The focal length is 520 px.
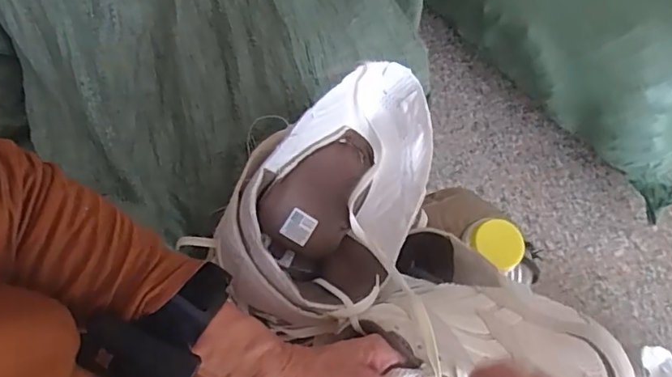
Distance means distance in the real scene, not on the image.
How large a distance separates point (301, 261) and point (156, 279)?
0.169 m

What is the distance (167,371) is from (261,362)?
2.41 inches

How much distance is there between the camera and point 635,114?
0.838 meters

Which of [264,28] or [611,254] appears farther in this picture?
[611,254]

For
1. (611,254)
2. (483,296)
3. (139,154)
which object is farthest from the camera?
(611,254)

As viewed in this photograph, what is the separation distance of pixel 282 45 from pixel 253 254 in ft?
0.722

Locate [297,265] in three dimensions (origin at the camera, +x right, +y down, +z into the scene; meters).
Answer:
(-0.036, 0.072, 0.484)

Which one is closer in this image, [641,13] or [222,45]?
[222,45]

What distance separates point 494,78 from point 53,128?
2.860ft

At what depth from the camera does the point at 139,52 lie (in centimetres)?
50.5

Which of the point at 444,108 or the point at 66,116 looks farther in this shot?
the point at 444,108

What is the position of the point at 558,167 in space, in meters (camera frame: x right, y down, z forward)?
(0.442, -0.041, 1.040)

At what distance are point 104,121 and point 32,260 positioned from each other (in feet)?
0.540

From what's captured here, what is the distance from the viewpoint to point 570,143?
3.455 ft

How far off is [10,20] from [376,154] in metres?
0.338

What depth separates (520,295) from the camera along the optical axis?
453 mm

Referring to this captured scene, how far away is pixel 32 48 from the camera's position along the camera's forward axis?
447 millimetres

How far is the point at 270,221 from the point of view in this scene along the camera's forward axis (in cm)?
44.8

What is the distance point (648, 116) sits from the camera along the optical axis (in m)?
0.831

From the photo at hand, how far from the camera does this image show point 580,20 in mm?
829

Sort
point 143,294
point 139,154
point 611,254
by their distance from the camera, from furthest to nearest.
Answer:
point 611,254 → point 139,154 → point 143,294

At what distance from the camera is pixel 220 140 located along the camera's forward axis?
50.7cm

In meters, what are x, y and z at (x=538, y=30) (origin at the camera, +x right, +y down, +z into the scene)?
(0.332, -0.260, 0.851)
